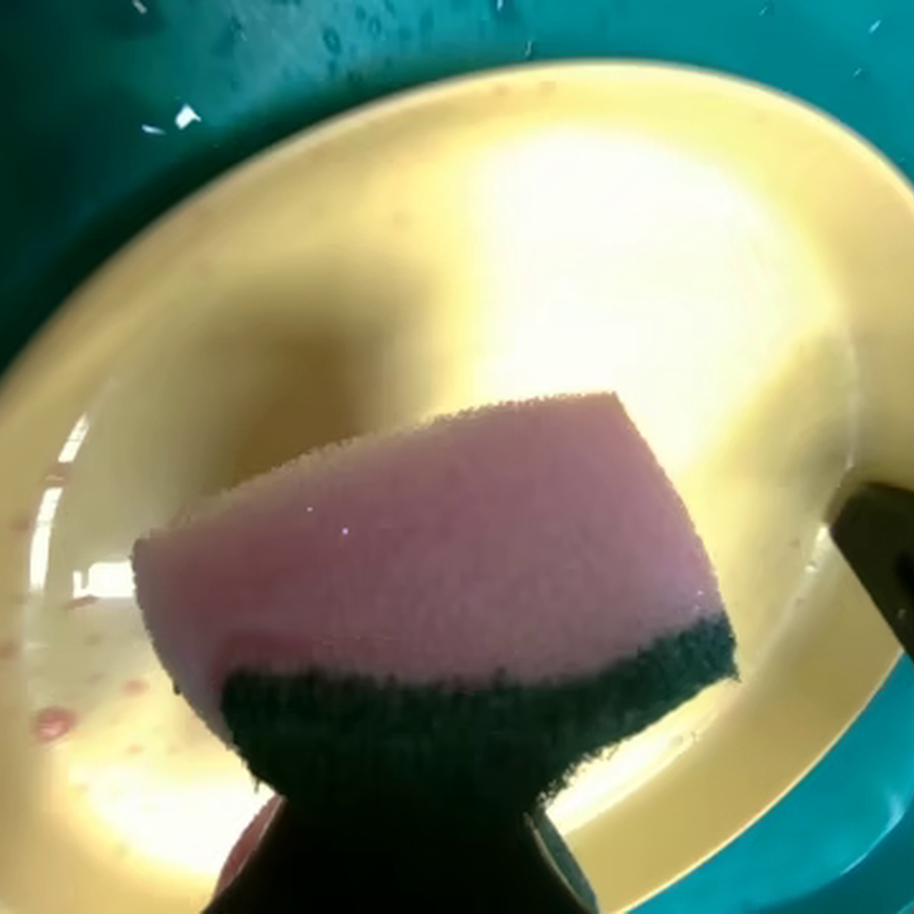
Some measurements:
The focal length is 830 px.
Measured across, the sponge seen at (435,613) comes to 4.8 cm.
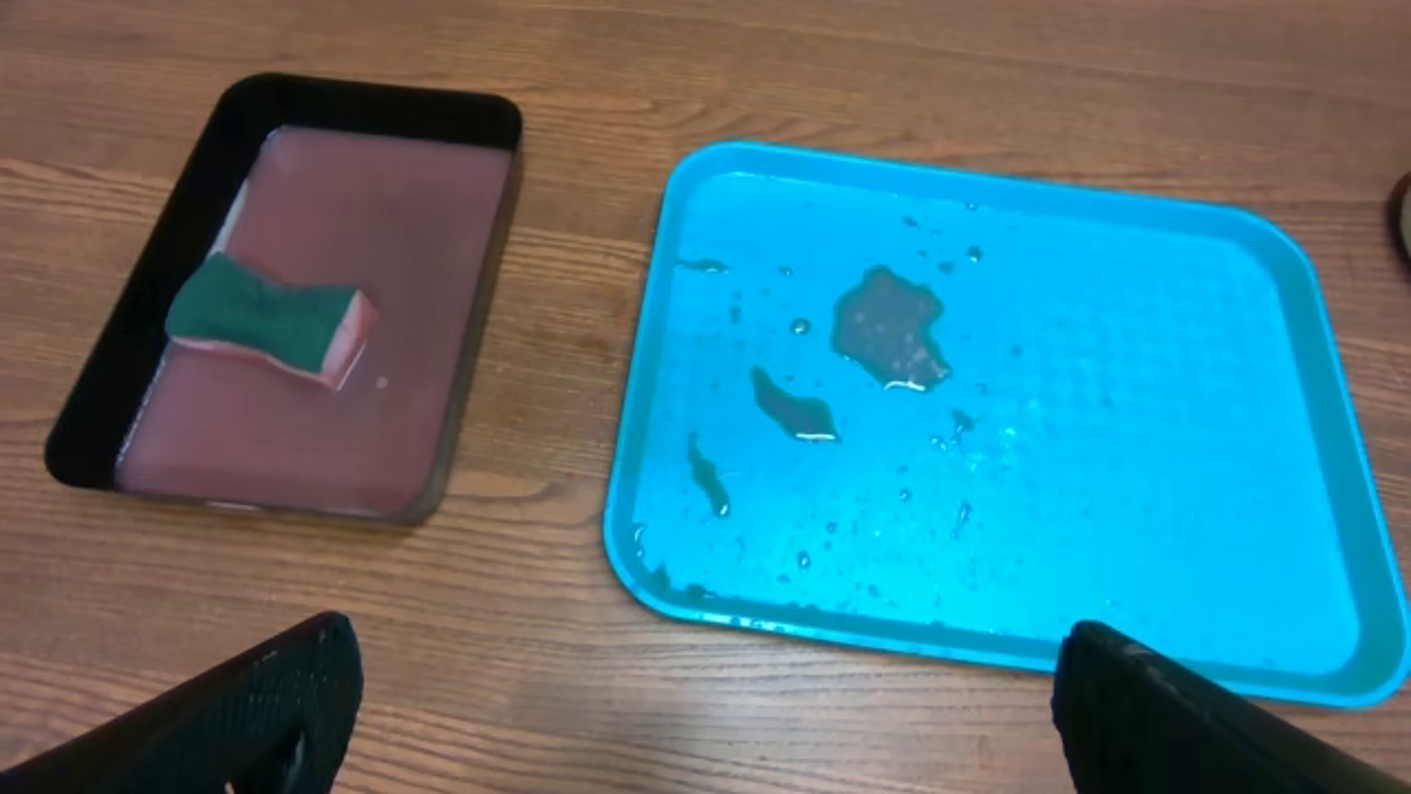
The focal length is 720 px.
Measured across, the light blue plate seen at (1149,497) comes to 40.7 cm.
